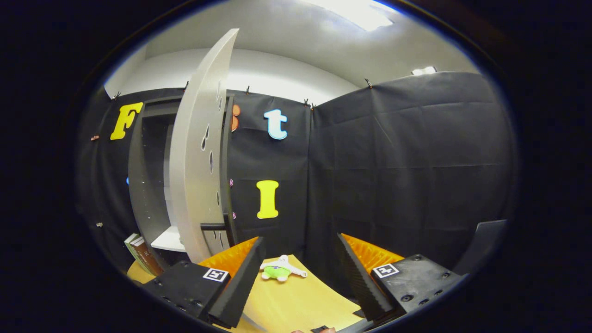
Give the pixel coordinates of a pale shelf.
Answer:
(169,240)

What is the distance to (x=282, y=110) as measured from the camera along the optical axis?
1320 millimetres

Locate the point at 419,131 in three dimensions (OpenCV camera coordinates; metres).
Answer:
(0.728, -0.290, 0.680)

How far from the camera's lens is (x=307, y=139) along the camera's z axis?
4.753 feet

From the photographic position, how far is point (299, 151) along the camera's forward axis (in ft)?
4.596

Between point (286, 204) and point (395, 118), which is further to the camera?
point (286, 204)

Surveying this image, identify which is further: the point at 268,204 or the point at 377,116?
the point at 268,204

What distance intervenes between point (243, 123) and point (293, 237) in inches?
50.65

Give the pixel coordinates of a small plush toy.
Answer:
(280, 269)

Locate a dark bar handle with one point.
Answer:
(213, 226)

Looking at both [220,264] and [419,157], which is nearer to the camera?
[220,264]

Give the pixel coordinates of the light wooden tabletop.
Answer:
(296, 305)

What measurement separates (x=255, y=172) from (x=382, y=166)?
0.959m

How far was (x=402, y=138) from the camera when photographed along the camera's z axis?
777 millimetres

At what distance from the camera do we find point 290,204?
1.350 metres

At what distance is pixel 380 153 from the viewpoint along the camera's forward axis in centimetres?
89.8

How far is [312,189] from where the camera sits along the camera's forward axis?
1.422 metres

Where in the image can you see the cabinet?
(147,185)

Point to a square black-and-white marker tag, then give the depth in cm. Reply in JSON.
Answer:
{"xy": [216, 274], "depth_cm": 5.8}

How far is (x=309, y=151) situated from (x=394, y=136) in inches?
32.65

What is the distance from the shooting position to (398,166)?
31.59 inches

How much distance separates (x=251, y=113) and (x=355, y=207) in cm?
121.8

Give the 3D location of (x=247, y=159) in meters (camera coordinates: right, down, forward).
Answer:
(-0.427, -0.119, 1.175)
